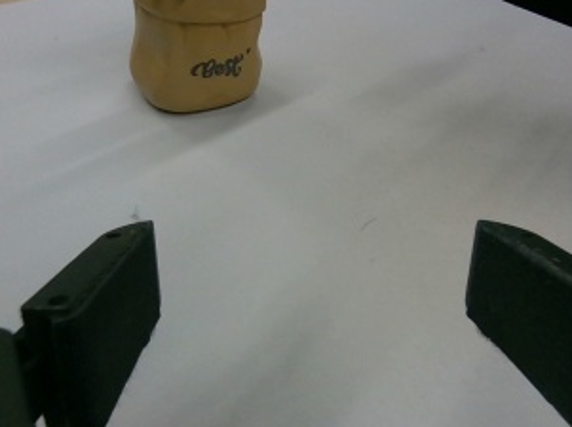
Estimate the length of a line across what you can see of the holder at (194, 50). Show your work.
Physical size ≈ 7.7 cm
Edge pixels: (132, 50), (259, 50)
Size in pixels = 259 - 132 = 127 px
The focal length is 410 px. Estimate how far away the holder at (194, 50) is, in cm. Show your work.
Distance = focal length * physical size / size in pixels = 410 * 7.7 / 127 = 24.9 cm
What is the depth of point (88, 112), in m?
0.253
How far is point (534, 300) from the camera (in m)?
0.077
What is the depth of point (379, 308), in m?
0.185
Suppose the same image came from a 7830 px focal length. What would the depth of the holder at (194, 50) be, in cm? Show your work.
Distance = focal length * physical size / size in pixels = 7830 * 7.7 / 127 = 474.7 cm
